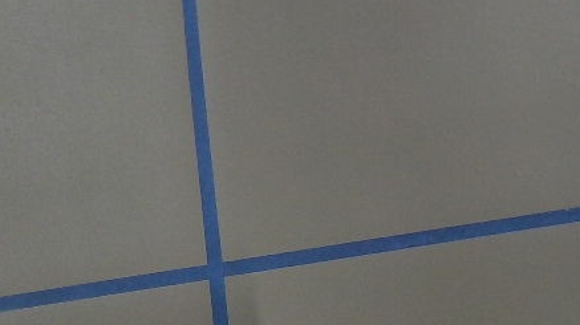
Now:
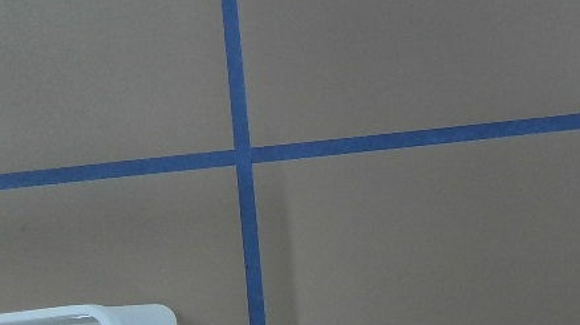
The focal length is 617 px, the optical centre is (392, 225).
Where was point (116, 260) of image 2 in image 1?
out of view
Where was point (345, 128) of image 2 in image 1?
[312, 238]
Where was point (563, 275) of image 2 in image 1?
out of view
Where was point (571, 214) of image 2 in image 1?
[533, 310]
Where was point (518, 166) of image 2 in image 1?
[479, 266]
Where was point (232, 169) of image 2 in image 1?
[206, 283]
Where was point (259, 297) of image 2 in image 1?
out of view
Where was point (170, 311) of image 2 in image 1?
out of view
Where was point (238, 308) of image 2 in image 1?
out of view
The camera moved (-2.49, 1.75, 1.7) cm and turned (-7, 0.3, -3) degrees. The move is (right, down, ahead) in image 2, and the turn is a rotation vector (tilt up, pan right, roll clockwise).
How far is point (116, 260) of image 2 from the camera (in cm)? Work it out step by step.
Same point in image 1: out of view, so can't triangulate
Estimated depth ~ 39.3 cm
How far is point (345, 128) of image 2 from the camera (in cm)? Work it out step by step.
Same point in image 1: (312, 238)
Lens distortion: small
Corrected for the turn = (312, 238) rotated by (7, -0.3, 3) degrees = (310, 158)
Disparity in x = 310 - 345 = -35 px
Pixels from centre = 310 - 392 = -82 px
Depth = (focal length * move right - pixels from centre * move ahead) / disparity = (617 * (-2.49) - (-82) * 1.7) / (-35) = (-1536.33 - (-139.4)) / (-35) = -1396.93 / (-35) = 39.9 cm
